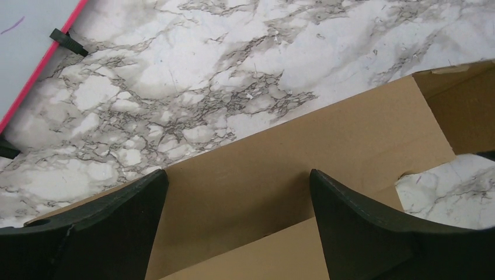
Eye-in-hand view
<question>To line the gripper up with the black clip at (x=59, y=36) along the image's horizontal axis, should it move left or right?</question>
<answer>left</answer>
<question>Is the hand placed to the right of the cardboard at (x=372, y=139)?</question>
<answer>no</answer>
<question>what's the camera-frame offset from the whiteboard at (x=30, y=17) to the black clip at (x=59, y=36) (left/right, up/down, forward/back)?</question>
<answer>right 2.0 cm, down 1.4 cm, forward 1.6 cm</answer>
